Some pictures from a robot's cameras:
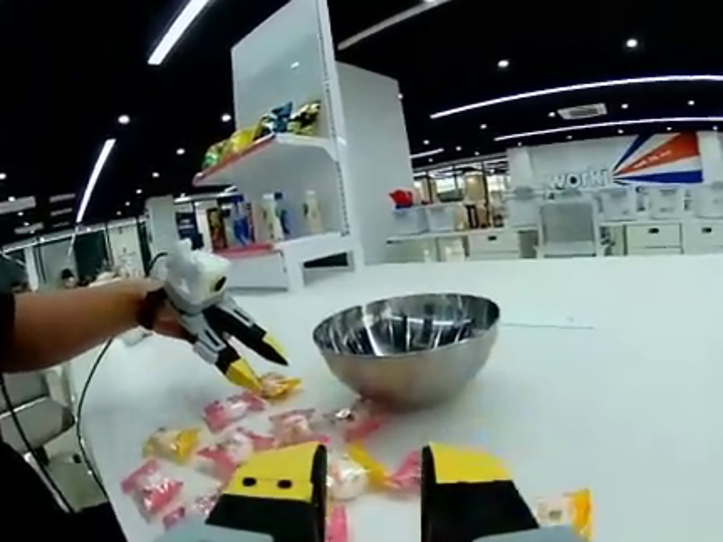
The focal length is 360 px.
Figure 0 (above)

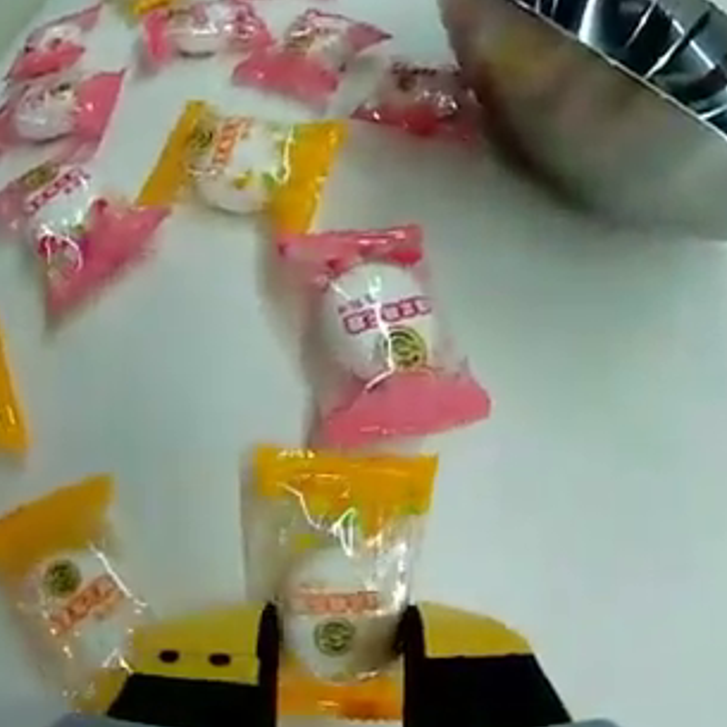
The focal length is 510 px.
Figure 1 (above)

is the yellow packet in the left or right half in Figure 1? left
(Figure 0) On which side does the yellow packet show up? right
